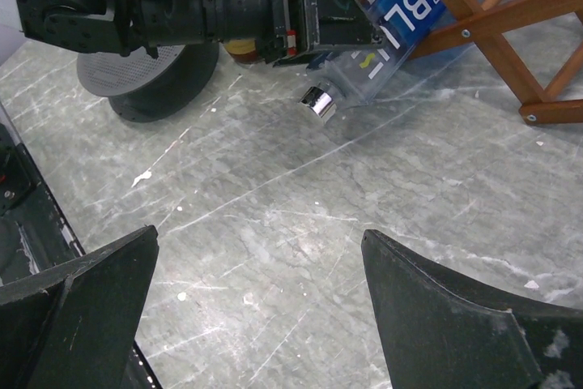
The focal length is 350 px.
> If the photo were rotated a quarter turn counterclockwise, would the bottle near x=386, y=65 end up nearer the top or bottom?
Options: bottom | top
top
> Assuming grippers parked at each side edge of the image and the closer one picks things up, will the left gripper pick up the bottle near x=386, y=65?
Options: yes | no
no
